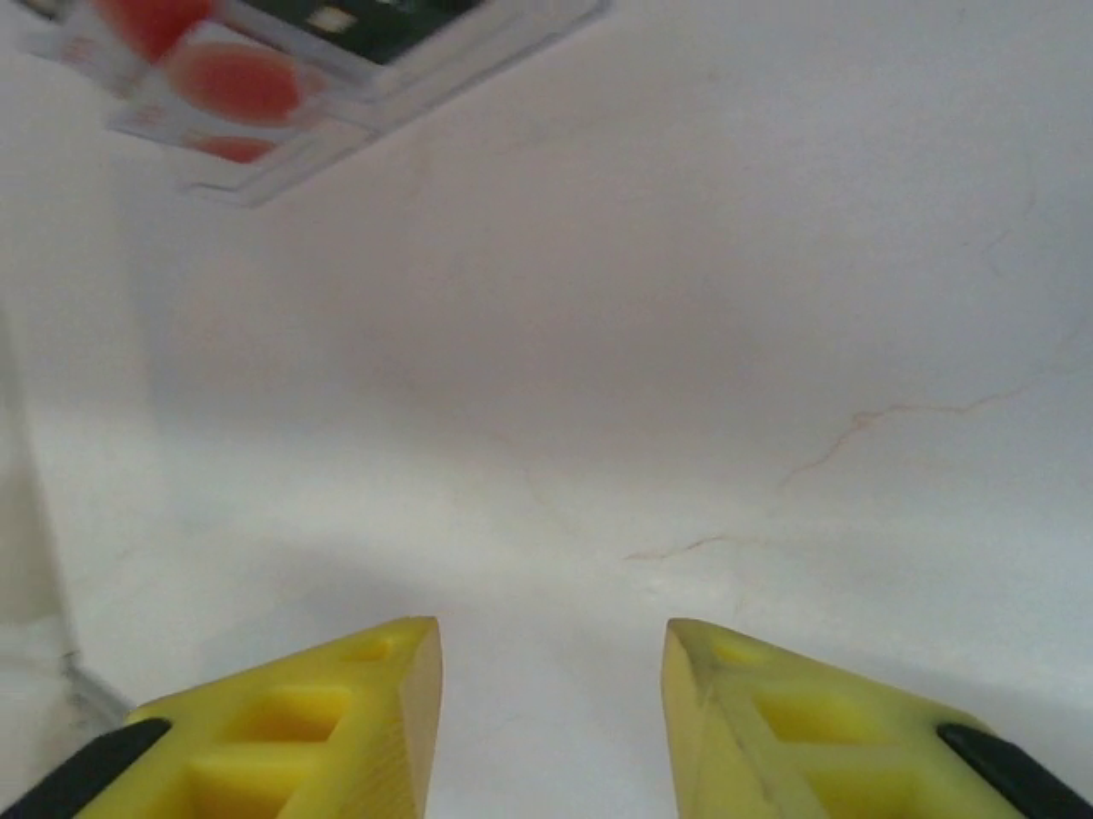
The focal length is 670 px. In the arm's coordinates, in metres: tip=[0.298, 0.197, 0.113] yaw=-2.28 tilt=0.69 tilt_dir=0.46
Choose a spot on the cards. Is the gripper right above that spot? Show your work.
Cards: pixel (222, 77)
Going straight down, the gripper lands at: (790, 473)
Gap right in the image ≈ -0.188 m
Gap up in the image ≈ 0.116 m
Image right, in the arm's axes = (cos(yaw), sin(yaw)) = (cos(-2.28), sin(-2.28)) = (-0.651, -0.759)
Image up, in the arm's axes = (-sin(yaw), cos(yaw)) = (0.759, -0.651)
Move = gap right * image right + gap up * image up = -0.188 * (-0.651, -0.759) + 0.116 * (0.759, -0.651) = (0.210, 0.067) m
Target = tip + move = (0.298, 0.197) + (0.210, 0.067) = (0.508, 0.264) m
Length of the move = sqrt(0.210^2 + 0.067^2) = 0.220 m
Lined up (within 0.02 m)? 0.220 >= 0.02, so no
